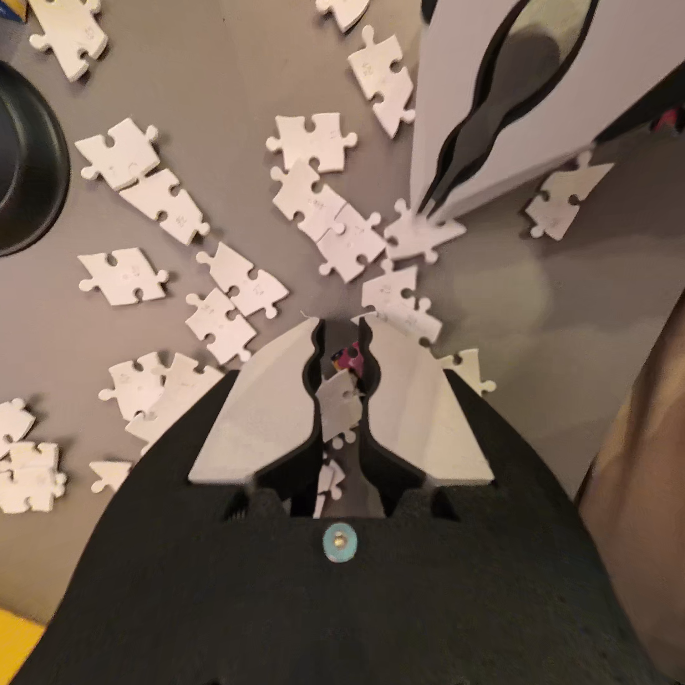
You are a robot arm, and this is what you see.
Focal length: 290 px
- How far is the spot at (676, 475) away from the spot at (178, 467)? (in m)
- 0.260 m.
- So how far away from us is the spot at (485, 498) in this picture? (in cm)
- 5.9 cm.
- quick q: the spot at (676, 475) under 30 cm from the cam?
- Yep.
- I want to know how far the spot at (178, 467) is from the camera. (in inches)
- 2.6 in.
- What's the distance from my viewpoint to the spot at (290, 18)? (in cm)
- 13.2 cm.
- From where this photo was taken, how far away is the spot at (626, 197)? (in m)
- 0.144 m.
